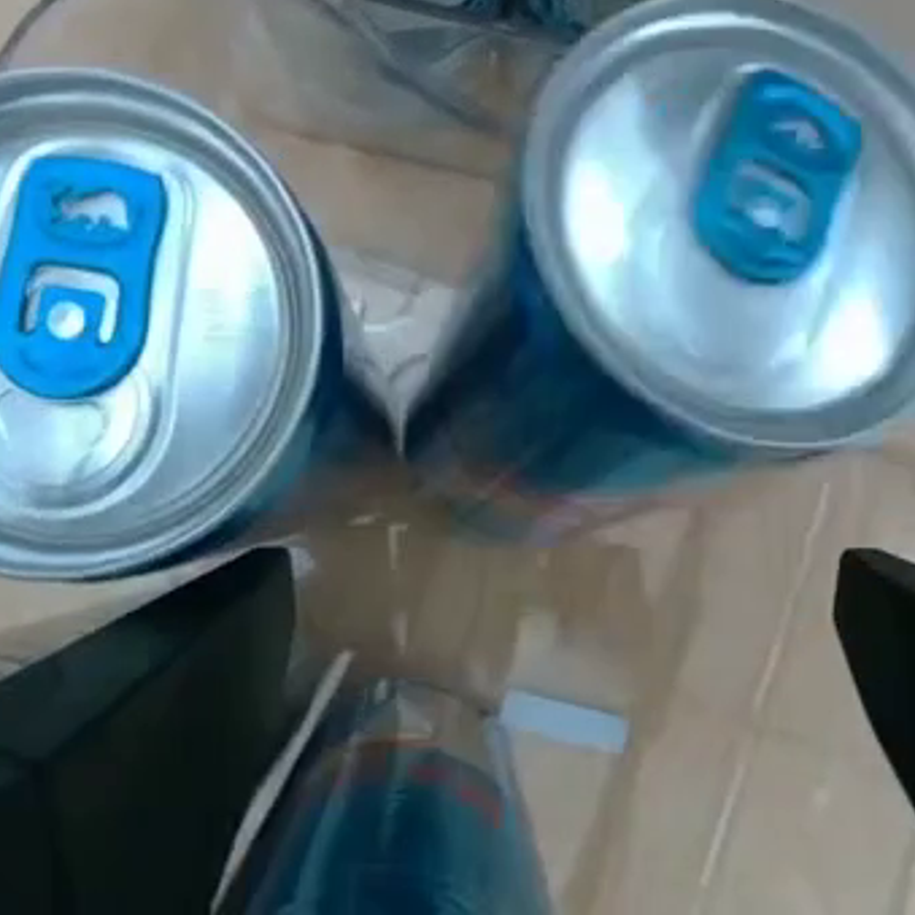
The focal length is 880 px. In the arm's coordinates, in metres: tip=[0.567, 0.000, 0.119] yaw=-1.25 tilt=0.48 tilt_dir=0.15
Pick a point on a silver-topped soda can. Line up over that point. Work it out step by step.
Silver-topped soda can: at (719, 317)
Going straight down, the gripper lands at: (502, 566)
Offset right in the picture ≈ 0.007 m
Offset up in the picture ≈ 0.026 m
Picture right, in the arm's axes = (cos(yaw), sin(yaw)) = (cos(-1.25), sin(-1.25)) = (0.315, -0.949)
Picture up, in the arm's axes = (-sin(yaw), cos(yaw)) = (0.949, 0.315)
Move = offset right × picture right + offset up × picture up = 0.007 × (0.315, -0.949) + 0.026 × (0.949, 0.315) = (0.027, 0.002) m
New position = tip + move = (0.567, 0.000) + (0.027, 0.002) = (0.594, 0.002) m
Distance to move = √(0.027² + 0.002²) = 0.027 m
Lined up before moving (within 0.02 m)? 0.027 ≥ 0.02, so no
